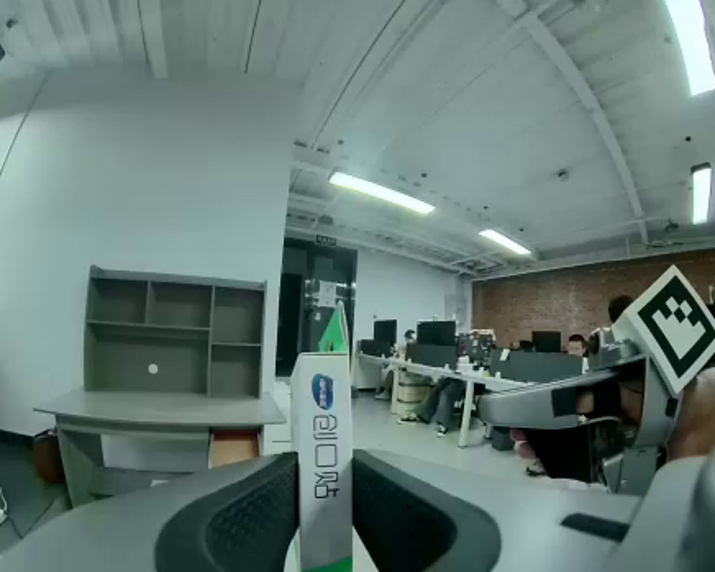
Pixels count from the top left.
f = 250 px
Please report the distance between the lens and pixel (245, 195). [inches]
54.7 in.
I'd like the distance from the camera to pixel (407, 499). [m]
0.063 m.
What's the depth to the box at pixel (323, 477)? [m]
0.084 m.
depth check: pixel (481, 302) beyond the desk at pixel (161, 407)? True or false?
True.
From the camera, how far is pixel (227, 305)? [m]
1.230 m.
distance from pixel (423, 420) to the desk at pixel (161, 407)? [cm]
313.1 cm.
